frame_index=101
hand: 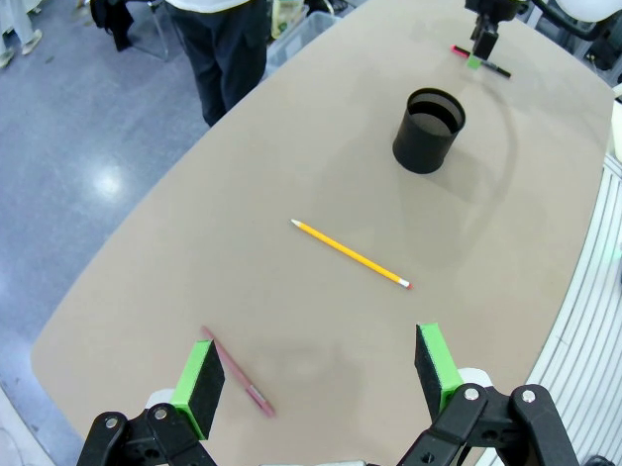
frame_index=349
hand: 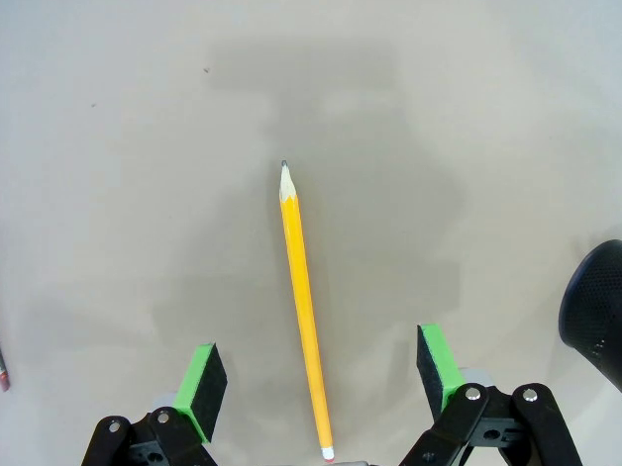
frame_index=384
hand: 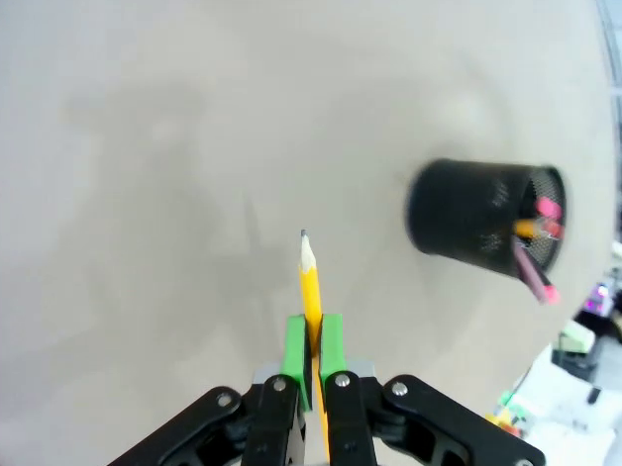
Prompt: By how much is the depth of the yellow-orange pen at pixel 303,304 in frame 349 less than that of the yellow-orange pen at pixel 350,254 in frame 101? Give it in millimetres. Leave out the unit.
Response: 308

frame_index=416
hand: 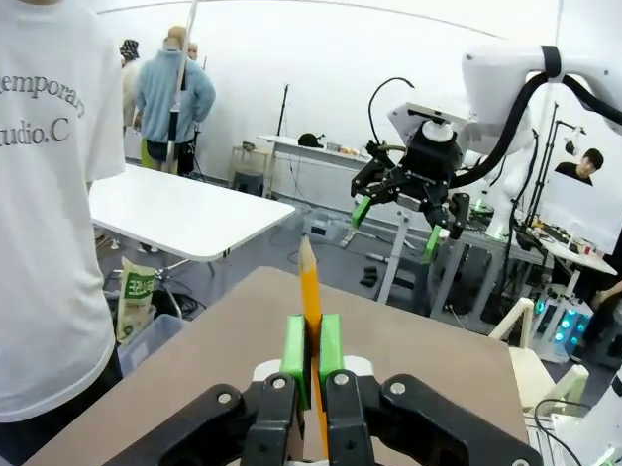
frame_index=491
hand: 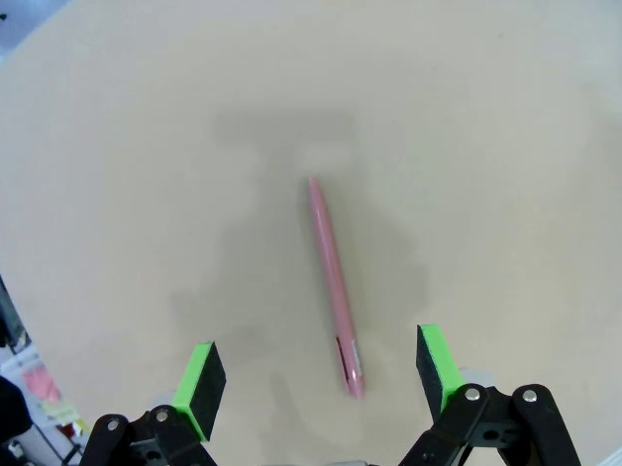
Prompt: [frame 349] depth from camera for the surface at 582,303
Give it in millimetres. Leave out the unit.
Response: 169

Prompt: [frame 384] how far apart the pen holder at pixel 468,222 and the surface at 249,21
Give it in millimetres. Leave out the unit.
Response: 187

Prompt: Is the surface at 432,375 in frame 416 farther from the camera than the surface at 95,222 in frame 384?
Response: yes

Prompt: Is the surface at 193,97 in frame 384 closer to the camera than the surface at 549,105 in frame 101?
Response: yes

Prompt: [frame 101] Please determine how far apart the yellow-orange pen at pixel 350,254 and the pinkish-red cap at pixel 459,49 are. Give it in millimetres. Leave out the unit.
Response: 485

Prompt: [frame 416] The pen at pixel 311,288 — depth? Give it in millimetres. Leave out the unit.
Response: 145

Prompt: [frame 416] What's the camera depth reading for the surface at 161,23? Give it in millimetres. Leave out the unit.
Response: 4319

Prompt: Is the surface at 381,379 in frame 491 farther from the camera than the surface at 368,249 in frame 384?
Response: no

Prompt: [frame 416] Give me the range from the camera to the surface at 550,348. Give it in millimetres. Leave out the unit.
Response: 2241

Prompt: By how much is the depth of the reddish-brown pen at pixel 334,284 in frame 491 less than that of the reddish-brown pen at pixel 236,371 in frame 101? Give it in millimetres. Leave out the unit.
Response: 212

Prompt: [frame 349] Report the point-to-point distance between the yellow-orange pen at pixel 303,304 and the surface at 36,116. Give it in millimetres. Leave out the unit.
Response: 165

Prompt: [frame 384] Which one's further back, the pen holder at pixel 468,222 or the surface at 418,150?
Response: surface at 418,150

